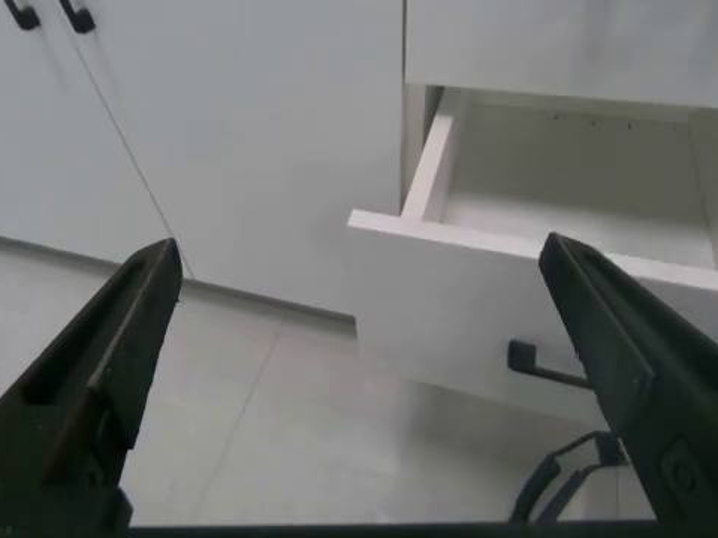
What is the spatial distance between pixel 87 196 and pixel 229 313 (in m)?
0.316

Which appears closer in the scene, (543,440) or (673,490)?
(673,490)

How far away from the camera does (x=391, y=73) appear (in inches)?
18.19

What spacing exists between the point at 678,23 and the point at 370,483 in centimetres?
64.2

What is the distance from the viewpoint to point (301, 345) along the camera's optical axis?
2.826ft

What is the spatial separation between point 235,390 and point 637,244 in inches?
24.44

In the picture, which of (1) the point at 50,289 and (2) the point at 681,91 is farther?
(1) the point at 50,289

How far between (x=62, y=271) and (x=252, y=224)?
1.817 feet

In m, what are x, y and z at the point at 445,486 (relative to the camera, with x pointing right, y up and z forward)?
(0.120, -0.311, 0.709)

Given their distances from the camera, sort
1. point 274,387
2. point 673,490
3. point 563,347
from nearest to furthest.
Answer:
1. point 673,490
2. point 563,347
3. point 274,387

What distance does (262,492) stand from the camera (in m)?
0.723

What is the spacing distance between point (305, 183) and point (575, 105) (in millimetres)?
380

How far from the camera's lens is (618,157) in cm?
63.4

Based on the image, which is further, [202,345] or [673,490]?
[202,345]

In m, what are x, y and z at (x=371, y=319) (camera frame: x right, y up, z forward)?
(0.009, -0.044, 0.434)

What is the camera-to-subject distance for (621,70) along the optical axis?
40.8cm

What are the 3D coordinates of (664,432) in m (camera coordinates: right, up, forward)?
(0.052, -0.028, 0.087)

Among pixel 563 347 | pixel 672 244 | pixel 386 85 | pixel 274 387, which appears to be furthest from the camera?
pixel 274 387

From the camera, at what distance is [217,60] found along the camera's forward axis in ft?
1.619

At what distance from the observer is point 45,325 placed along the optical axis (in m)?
0.903

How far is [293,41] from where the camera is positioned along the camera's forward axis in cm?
45.9

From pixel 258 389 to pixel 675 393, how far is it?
0.788 meters

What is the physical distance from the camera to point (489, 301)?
372 mm
